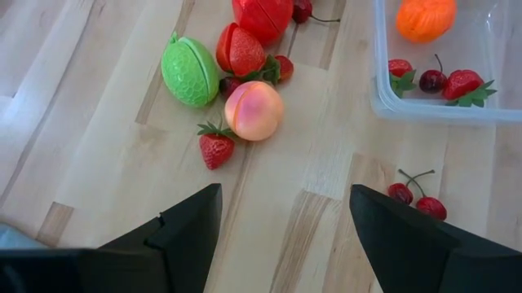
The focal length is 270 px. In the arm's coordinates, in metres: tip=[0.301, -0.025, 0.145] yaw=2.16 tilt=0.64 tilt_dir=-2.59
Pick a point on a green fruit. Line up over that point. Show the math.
Green fruit: pixel (189, 68)
Going straight down, the gripper lands at: (270, 214)
Offset right in the image ~ -0.074 m
Offset up in the image ~ 0.124 m
Image right, in the arm's axes = (cos(yaw), sin(yaw)) = (cos(2.16), sin(2.16)) = (-0.556, 0.831)
Image up, in the arm's axes = (-sin(yaw), cos(yaw)) = (-0.831, -0.556)
Move = offset right * image right + offset up * image up = -0.074 * (-0.556, 0.831) + 0.124 * (-0.831, -0.556) = (-0.062, -0.130) m
Goal = tip + move = (0.301, -0.025) + (-0.062, -0.130) = (0.239, -0.155) m
Length of the move = sqrt((-0.062)**2 + (-0.130)**2) = 0.144 m
Lined up already (within 0.02 m)? 0.144 >= 0.02, so no
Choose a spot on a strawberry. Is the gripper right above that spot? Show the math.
Strawberry: pixel (216, 142)
Going straight down, the gripper lands at: (270, 214)
Offset right in the image ~ -0.050 m
Offset up in the image ~ 0.064 m
Image right, in the arm's axes = (cos(yaw), sin(yaw)) = (cos(2.16), sin(2.16)) = (-0.556, 0.831)
Image up, in the arm's axes = (-sin(yaw), cos(yaw)) = (-0.831, -0.556)
Move = offset right * image right + offset up * image up = -0.050 * (-0.556, 0.831) + 0.064 * (-0.831, -0.556) = (-0.025, -0.077) m
Goal = tip + move = (0.301, -0.025) + (-0.025, -0.077) = (0.276, -0.102) m
Length of the move = sqrt((-0.025)**2 + (-0.077)**2) = 0.081 m
Lined up (within 0.02 m)? 0.081 >= 0.02, so no
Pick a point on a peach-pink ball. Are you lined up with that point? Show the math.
Peach-pink ball: pixel (254, 108)
Going straight down, the gripper lands at: (270, 214)
Offset right in the image ~ -0.015 m
Offset up in the image ~ 0.086 m
Image right, in the arm's axes = (cos(yaw), sin(yaw)) = (cos(2.16), sin(2.16)) = (-0.556, 0.831)
Image up, in the arm's axes = (-sin(yaw), cos(yaw)) = (-0.831, -0.556)
Move = offset right * image right + offset up * image up = -0.015 * (-0.556, 0.831) + 0.086 * (-0.831, -0.556) = (-0.063, -0.060) m
Goal = tip + move = (0.301, -0.025) + (-0.063, -0.060) = (0.238, -0.085) m
Length of the move = sqrt((-0.063)**2 + (-0.060)**2) = 0.087 m
Lined up (within 0.02 m)? 0.087 >= 0.02, so no
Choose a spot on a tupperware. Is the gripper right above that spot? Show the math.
Tupperware: pixel (479, 47)
Going straight down, the gripper lands at: (270, 214)
Offset right in the image ~ 0.228 m
Offset up in the image ~ 0.175 m
Image right, in the arm's axes = (cos(yaw), sin(yaw)) = (cos(2.16), sin(2.16)) = (-0.556, 0.831)
Image up, in the arm's axes = (-sin(yaw), cos(yaw)) = (-0.831, -0.556)
Move = offset right * image right + offset up * image up = 0.228 * (-0.556, 0.831) + 0.175 * (-0.831, -0.556) = (-0.272, 0.092) m
Goal = tip + move = (0.301, -0.025) + (-0.272, 0.092) = (0.029, 0.067) m
Length of the move = sqrt((-0.272)**2 + 0.092**2) = 0.287 m
Lined up (within 0.02 m)? 0.287 >= 0.02, so no
